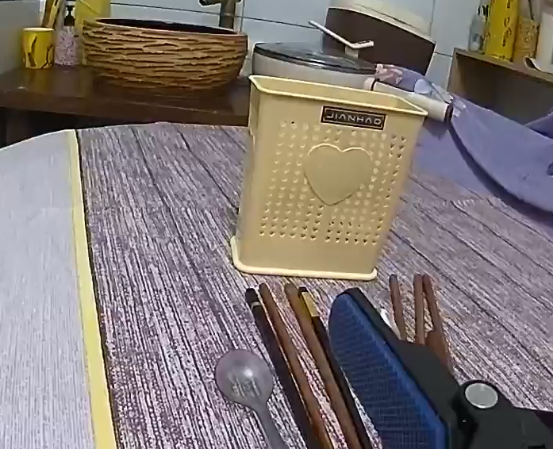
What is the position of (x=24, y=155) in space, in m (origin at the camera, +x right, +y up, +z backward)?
(-0.304, 0.080, -0.532)

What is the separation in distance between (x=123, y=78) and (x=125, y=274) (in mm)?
691

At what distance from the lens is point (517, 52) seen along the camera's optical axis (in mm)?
1246

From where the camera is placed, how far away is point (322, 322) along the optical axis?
36.3 centimetres

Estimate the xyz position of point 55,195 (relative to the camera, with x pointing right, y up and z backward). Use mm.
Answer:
(-225, 27, -463)

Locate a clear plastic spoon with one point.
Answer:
(243, 377)

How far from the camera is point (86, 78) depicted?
1.03m

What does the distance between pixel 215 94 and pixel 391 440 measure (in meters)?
1.02

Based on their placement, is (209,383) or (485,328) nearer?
(209,383)

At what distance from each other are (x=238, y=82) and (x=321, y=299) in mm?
920

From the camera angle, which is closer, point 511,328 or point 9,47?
point 511,328

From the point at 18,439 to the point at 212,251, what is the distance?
25.3 cm

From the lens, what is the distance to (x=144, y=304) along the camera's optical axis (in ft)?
1.13

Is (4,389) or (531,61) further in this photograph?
(531,61)

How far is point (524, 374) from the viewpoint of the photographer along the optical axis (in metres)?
0.34

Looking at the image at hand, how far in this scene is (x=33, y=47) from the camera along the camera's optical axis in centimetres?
106.0

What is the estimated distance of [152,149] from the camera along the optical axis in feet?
2.12

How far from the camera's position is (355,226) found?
415 millimetres
